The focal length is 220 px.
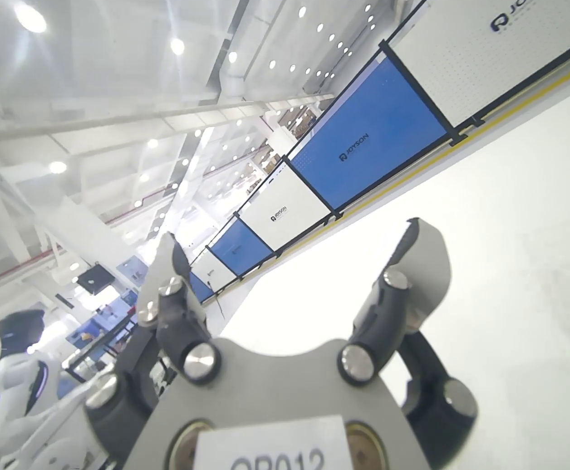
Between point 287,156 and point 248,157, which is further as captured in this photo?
point 248,157

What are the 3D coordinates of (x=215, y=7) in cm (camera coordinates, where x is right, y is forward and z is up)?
(-196.3, 539.0, 649.6)

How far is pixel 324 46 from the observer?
7997mm

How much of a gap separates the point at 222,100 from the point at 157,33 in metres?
2.943

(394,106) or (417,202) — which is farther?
(394,106)

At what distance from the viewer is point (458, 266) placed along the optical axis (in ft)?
0.826

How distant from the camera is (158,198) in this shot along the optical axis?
751.2 centimetres

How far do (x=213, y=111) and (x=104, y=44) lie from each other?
320.9 centimetres

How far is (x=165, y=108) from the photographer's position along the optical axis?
6.431 m

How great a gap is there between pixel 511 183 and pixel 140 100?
810.9cm

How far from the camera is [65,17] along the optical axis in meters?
3.706

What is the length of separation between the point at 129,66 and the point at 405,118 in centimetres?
690.0

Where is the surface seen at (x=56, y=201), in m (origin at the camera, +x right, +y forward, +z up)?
(-5.300, 4.671, 0.789)

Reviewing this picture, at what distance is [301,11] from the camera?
6.628 m

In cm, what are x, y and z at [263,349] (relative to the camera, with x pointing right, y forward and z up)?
(-4.2, 44.8, -24.0)

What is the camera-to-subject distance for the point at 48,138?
4.414 m

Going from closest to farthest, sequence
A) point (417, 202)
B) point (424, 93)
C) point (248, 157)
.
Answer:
point (417, 202) → point (424, 93) → point (248, 157)

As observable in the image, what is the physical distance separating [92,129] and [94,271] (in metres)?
3.565

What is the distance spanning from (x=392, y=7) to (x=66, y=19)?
9580 mm

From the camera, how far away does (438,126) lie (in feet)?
5.992

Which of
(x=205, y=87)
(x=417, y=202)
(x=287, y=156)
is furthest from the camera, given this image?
(x=205, y=87)

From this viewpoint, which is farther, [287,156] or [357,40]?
[357,40]

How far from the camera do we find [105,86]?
495.3 cm
